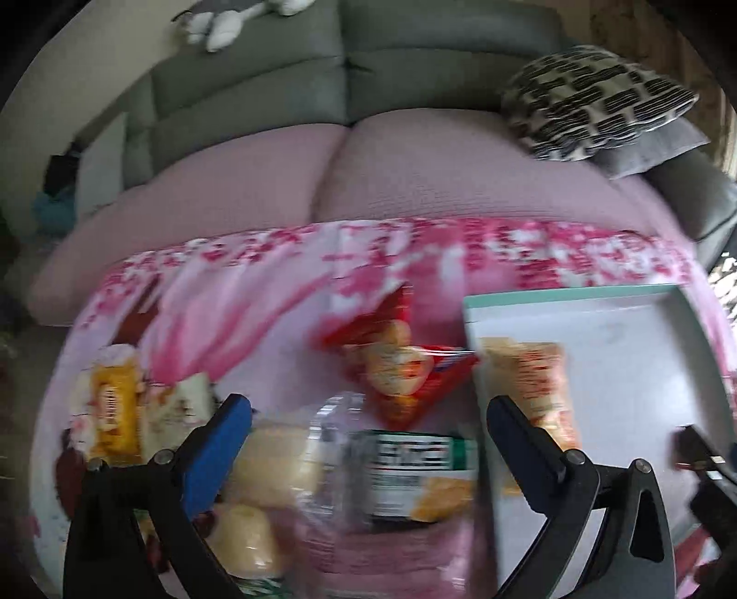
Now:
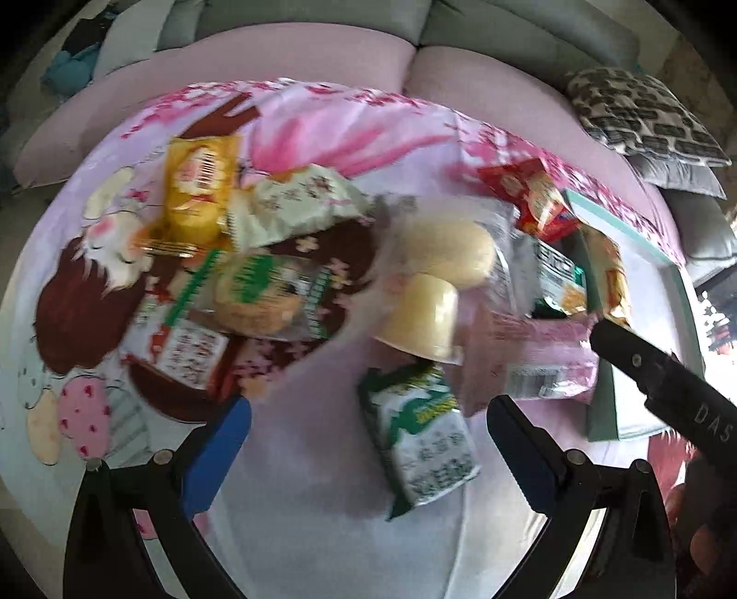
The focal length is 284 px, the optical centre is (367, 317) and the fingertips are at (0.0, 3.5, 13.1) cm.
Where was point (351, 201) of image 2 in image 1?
[204, 421]
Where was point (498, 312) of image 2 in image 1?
[313, 538]
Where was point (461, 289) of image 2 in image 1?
[277, 511]
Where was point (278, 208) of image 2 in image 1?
[162, 431]
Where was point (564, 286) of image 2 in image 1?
[423, 485]
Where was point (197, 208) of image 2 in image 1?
[111, 441]
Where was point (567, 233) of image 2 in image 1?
[460, 381]
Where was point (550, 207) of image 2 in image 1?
[407, 372]
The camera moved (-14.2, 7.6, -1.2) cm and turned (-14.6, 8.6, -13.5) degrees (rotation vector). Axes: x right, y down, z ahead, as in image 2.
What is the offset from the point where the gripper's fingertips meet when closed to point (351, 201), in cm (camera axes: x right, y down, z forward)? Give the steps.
Same point in image 1: (204, 421)
Lens distortion: too large to triangulate
Depth: about 17.3 cm
Right of the camera: about -1.0 cm
Down from the camera: about -7.5 cm
From the fingertips = (right, down, depth) - fingertips = (-1.0, -7.5, 17.3) - (0.0, 3.5, 13.1) = (-1.0, -11.0, 4.2) cm
If I closed now, would that point be between the fingertips? no
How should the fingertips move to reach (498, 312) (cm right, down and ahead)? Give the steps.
Same point in image 1: (313, 538)
Lens distortion: too large to triangulate
Depth: about 14.5 cm
Right of the camera: about 7.3 cm
Down from the camera: about -0.3 cm
From the fingertips = (right, down, depth) - fingertips = (7.3, -0.3, 14.5) - (0.0, 3.5, 13.1) = (7.3, -3.8, 1.4) cm
If I closed now, would that point be between the fingertips? no
